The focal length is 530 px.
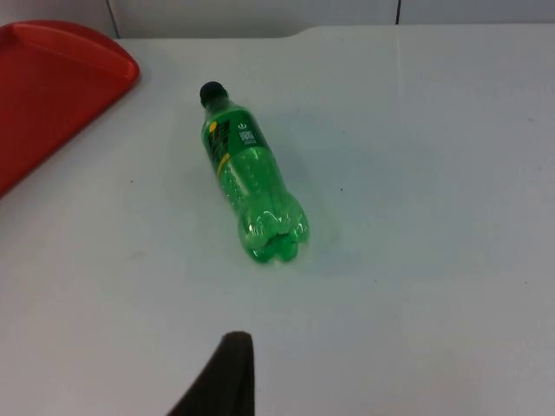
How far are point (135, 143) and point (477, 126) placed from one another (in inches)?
14.69

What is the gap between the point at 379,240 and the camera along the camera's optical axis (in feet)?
1.579

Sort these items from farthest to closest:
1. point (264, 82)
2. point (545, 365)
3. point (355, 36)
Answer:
point (355, 36), point (264, 82), point (545, 365)

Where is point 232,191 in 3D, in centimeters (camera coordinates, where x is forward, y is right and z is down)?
(48.2, -4.0, -2.9)

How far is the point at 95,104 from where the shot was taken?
62.2cm

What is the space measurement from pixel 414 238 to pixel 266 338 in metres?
0.165

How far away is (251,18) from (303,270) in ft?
1.383

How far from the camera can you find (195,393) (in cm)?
8.6

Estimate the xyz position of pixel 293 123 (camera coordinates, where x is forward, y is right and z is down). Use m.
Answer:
(0.596, 0.019, -0.113)

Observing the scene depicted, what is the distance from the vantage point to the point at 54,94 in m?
0.650

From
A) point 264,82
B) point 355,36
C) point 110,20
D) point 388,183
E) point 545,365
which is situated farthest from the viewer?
point 110,20

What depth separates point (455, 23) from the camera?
0.708 meters

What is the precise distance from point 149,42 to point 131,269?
1.260 ft

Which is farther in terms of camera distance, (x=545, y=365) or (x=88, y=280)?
(x=88, y=280)

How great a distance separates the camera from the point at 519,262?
457 mm

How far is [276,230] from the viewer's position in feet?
1.469

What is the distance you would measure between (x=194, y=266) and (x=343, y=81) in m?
0.311

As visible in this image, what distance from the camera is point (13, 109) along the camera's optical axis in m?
0.635

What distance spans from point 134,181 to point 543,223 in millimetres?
397

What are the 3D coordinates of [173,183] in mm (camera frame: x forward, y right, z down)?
(545, -106, -41)

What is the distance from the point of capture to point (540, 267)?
45.2 cm

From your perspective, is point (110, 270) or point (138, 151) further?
point (138, 151)

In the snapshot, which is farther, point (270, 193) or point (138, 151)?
point (138, 151)
